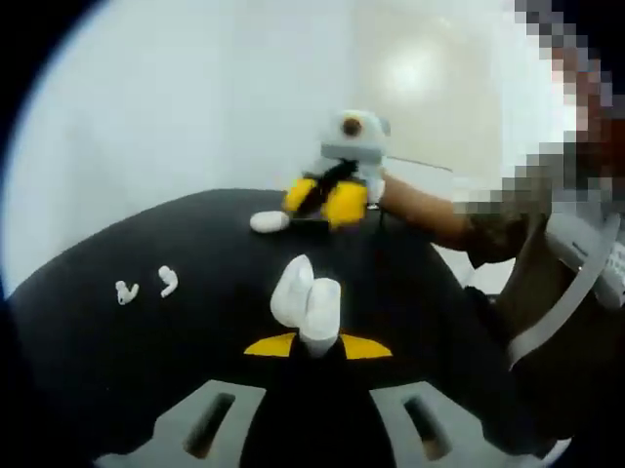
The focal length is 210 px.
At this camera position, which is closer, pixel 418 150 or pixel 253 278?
pixel 253 278

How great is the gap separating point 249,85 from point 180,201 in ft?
1.543

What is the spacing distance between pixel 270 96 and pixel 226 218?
49.8 centimetres

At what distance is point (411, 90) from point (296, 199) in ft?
2.175

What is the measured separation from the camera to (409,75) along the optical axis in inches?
18.95

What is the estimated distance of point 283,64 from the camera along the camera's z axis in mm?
517

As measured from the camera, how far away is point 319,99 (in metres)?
0.565

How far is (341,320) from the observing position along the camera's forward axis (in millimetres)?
151

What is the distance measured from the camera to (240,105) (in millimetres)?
591

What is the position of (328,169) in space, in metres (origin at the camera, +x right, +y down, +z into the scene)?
(0.010, -0.079, 0.223)

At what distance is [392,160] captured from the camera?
0.619 m

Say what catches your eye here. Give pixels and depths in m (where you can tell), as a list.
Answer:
- table (117, 361)
- open charging case (308, 304): 0.111 m

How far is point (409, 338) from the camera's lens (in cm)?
13.0

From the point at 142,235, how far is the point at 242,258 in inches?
9.20

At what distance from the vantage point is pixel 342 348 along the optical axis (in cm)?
9.4

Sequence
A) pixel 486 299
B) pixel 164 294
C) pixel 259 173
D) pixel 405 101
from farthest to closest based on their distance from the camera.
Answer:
1. pixel 259 173
2. pixel 405 101
3. pixel 486 299
4. pixel 164 294

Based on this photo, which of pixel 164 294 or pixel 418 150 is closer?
pixel 164 294

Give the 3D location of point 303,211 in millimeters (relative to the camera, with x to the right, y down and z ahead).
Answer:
(-14, -24, 175)
